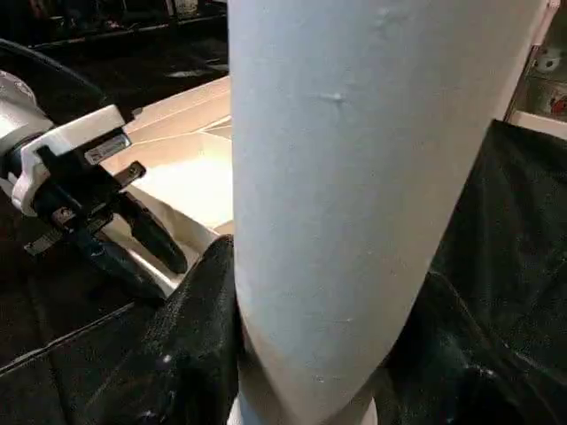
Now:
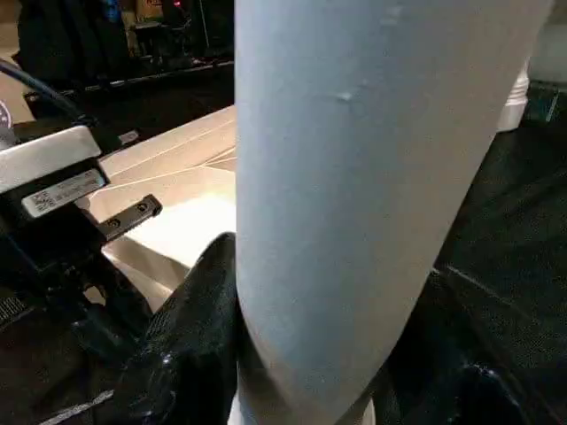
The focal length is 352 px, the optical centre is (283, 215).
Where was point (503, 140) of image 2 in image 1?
hidden
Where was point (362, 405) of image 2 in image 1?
on the gripper
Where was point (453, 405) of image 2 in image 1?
on the gripper
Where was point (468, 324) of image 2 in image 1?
on the gripper
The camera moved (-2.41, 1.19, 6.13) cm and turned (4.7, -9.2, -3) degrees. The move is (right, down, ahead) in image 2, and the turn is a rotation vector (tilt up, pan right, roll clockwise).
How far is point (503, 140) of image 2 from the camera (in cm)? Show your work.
Same point in image 1: hidden, so can't triangulate
Estimated depth ≈ 43.8 cm
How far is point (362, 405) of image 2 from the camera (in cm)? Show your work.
Same point in image 1: it moves with the camera, so can't triangulate
Estimated depth ≈ 8.2 cm
